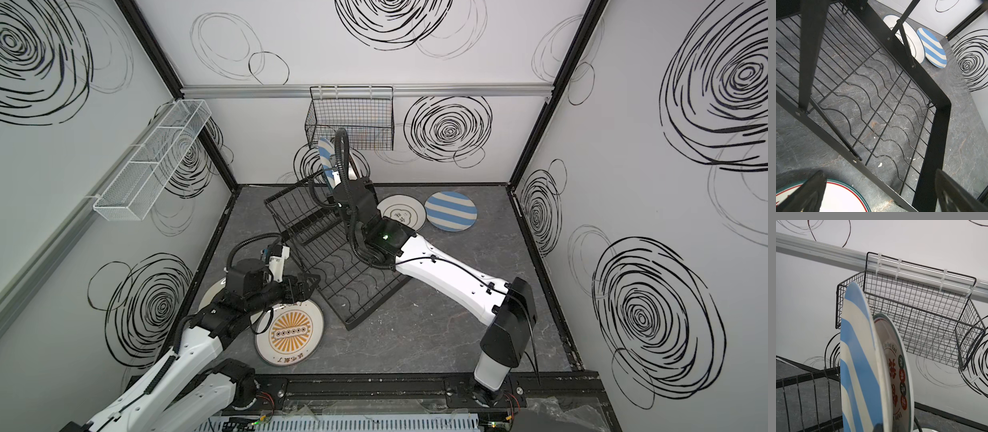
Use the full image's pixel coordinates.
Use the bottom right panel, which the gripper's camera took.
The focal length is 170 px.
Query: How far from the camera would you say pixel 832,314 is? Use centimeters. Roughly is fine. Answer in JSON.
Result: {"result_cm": 57}
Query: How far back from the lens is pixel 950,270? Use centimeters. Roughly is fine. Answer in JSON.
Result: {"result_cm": 41}
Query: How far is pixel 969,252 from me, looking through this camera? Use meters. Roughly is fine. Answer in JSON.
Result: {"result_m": 0.38}
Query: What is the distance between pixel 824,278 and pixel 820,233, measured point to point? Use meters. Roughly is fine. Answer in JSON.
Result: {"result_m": 0.11}
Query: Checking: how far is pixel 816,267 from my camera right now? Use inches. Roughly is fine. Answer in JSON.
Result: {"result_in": 20}
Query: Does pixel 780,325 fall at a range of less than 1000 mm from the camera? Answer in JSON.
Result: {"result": true}
